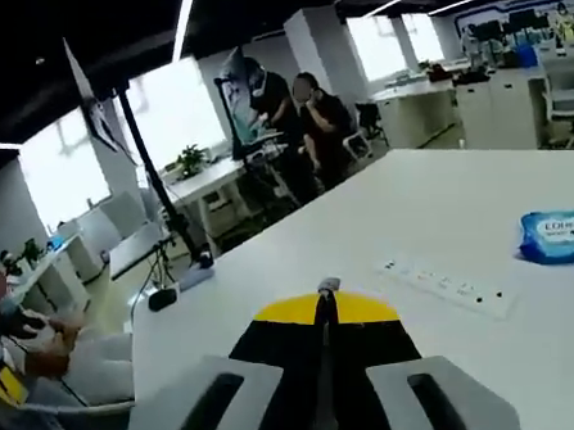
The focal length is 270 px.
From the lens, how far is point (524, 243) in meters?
0.33

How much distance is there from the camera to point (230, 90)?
1897mm

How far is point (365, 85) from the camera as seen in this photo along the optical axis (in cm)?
426.6

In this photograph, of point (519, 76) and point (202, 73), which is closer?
point (519, 76)

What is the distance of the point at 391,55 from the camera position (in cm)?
481.2

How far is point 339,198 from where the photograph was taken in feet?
2.96

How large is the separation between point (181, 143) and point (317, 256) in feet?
14.09

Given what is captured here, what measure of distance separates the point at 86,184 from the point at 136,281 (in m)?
2.21

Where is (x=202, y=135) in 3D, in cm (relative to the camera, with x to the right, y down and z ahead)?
(-149.5, -132.7, 441.9)

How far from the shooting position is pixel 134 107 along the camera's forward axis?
3.84 m

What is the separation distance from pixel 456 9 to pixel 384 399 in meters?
7.46

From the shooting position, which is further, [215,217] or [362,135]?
[215,217]

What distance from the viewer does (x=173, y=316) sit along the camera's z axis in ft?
2.09

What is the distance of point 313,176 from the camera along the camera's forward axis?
7.908ft

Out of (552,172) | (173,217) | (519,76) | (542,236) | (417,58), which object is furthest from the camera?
(417,58)

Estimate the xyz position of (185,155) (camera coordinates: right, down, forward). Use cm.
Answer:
(-126.6, -68.6, 314.6)

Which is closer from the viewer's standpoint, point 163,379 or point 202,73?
point 163,379

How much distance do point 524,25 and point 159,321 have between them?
20.633 ft

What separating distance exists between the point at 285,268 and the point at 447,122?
394.4cm

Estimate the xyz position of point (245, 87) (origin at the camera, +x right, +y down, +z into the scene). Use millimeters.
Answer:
(-305, -871, 1735)

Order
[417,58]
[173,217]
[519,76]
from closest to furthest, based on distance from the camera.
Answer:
[173,217]
[519,76]
[417,58]

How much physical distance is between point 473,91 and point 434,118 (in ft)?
4.53

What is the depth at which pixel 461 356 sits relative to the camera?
26.9 centimetres
